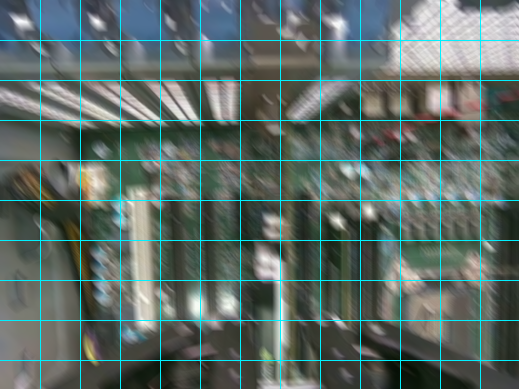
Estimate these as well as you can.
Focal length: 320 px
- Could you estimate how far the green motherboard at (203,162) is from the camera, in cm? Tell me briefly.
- 20.5 cm.
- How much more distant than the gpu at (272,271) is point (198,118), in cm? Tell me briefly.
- Point (198,118) is farther by 4.1 cm.
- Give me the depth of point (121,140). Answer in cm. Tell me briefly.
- Around 20.0 cm.
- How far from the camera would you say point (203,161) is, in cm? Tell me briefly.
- 20.5 cm from the camera.
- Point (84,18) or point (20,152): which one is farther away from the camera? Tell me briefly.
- I'd go with point (20,152).
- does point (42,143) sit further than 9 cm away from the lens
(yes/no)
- yes
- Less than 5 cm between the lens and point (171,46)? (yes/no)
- no
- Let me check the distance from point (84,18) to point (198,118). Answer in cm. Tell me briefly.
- Close to 9.3 cm.
